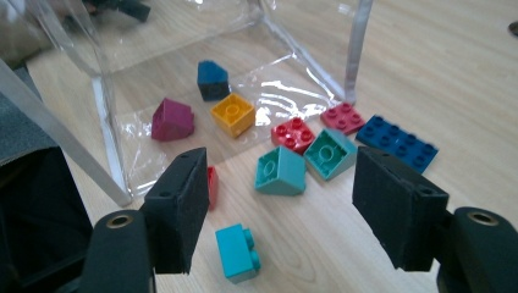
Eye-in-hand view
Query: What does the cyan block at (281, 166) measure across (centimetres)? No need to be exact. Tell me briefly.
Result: A grasp on the cyan block at (281, 166) requires a jaw opening of about 4 cm.
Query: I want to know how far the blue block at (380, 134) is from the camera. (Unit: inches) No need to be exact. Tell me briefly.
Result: Seen from the camera, the blue block at (380, 134) lies at a depth of 10 in.
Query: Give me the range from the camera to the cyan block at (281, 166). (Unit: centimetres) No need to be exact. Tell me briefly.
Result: The distance from the camera to the cyan block at (281, 166) is 21 cm.
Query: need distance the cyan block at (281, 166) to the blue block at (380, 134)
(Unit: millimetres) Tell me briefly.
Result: From the cyan block at (281, 166) to the blue block at (380, 134) it is 104 mm.
